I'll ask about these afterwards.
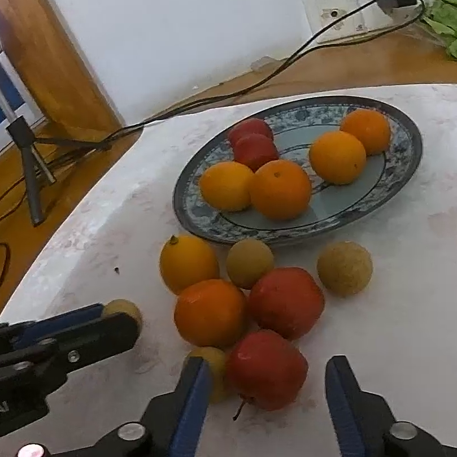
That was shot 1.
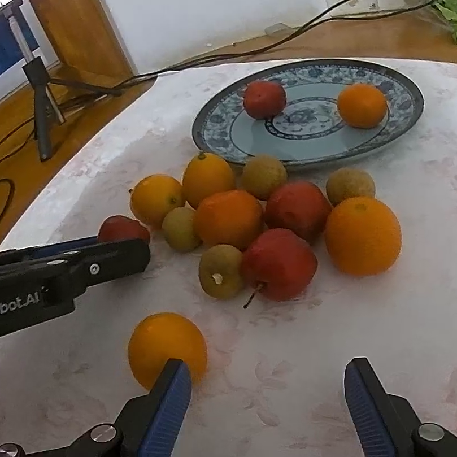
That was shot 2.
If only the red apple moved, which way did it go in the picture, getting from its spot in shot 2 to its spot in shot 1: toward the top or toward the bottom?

toward the bottom

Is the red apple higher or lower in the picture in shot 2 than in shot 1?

higher

